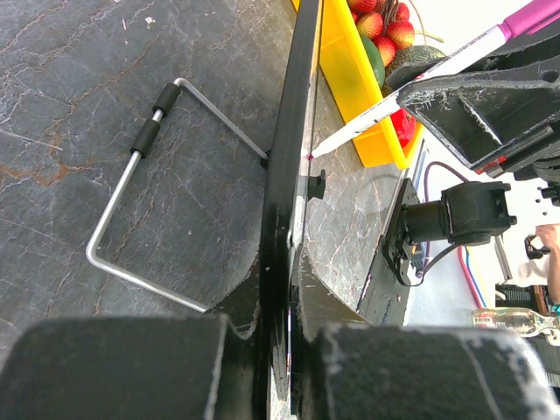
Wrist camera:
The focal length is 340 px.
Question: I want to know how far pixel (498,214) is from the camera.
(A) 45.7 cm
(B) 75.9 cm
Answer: (A)

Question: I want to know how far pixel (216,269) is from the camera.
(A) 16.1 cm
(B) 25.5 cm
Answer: (B)

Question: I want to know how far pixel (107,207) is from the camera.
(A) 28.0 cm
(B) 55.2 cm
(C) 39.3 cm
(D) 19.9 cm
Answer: (D)

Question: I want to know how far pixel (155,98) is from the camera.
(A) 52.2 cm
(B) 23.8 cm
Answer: (B)

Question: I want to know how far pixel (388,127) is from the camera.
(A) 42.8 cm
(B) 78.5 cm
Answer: (A)

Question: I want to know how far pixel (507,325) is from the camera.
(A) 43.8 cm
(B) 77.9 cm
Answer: (B)

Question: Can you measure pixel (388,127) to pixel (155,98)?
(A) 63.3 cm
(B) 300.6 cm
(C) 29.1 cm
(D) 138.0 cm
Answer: (C)

